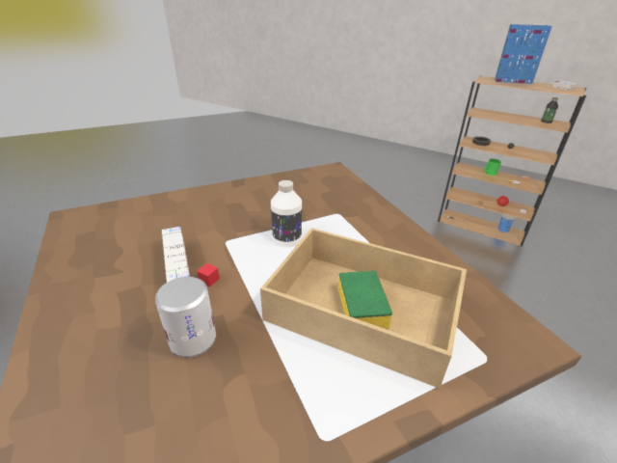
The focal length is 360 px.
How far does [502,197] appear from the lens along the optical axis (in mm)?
2398

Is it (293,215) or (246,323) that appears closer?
(246,323)

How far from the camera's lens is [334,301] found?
26.33 inches

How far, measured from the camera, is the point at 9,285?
2027 millimetres

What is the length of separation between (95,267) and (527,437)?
5.184 ft

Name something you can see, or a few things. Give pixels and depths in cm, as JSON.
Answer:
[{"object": "sponge", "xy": [364, 298], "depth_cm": 62.2}, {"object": "can", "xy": [186, 316], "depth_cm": 51.8}, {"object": "cube", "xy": [208, 274], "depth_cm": 69.1}, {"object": "bottle", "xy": [286, 216], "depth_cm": 76.3}]

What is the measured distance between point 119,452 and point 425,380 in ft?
1.380

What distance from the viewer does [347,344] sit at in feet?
1.864

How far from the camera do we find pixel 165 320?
1.721ft

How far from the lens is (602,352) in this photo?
1.699 meters

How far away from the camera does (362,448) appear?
46.2 centimetres

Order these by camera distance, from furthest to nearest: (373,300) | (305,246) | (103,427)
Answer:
(305,246) → (373,300) → (103,427)

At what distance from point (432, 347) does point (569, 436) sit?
1.353 meters

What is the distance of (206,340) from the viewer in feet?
1.860

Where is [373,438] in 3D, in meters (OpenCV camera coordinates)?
(0.085, 0.269, 0.472)

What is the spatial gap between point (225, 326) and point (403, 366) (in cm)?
29.8

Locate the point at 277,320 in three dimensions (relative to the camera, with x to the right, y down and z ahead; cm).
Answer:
(-5.3, 15.1, 61.5)

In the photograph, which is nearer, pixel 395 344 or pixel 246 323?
pixel 395 344
